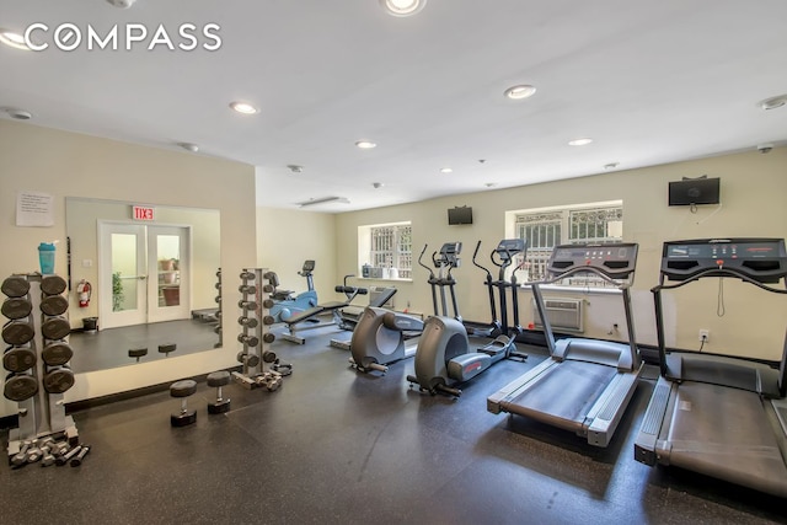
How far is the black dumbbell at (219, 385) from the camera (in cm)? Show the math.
Edge pixels: (219, 371), (220, 414)
True span ≈ 38.0 cm
Apparent span = √((220 - 219)² + (414 - 371)²) = 43 px
Focal length ≈ 350 px
Depth = focal length · true span / apparent span = 350 · 38.0 / 43 = 309.3 cm
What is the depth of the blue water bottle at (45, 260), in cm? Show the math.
Edge pixels: (46, 242), (46, 275)
True span ≈ 24.2 cm
Apparent span = 275 - 242 = 33 px
Depth = focal length · true span / apparent span = 350 · 24.2 / 33 = 256.7 cm
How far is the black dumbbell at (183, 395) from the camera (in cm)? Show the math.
Edge pixels: (182, 379), (182, 426)
True span ≈ 38.2 cm
Apparent span = 426 - 379 = 47 px
Depth = focal length · true span / apparent span = 350 · 38.2 / 47 = 284.5 cm
